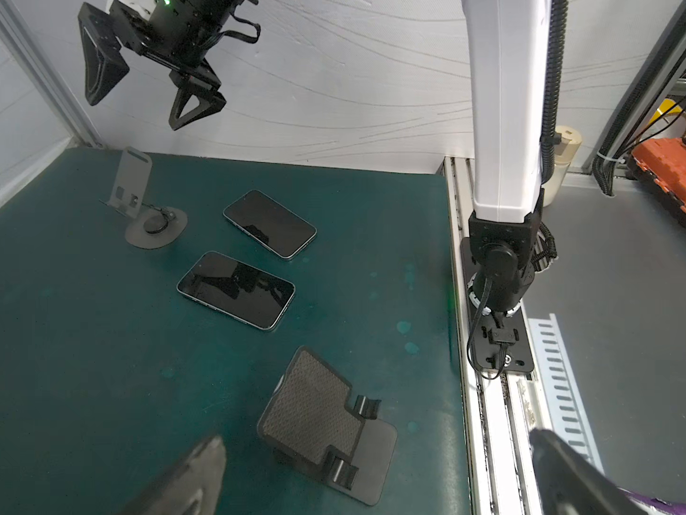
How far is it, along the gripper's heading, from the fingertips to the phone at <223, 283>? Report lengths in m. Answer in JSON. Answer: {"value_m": 0.31}
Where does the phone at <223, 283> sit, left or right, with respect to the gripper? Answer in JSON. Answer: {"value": "left"}
